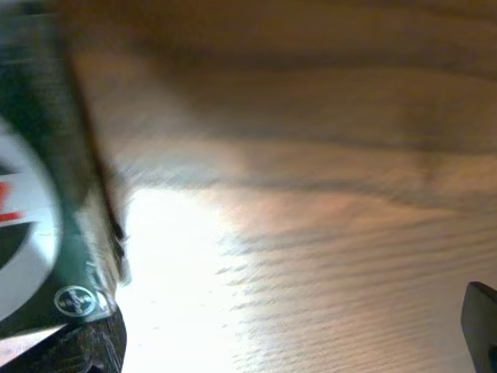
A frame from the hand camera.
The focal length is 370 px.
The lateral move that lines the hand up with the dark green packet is 0.06 m to the left.
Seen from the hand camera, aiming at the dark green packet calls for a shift up.
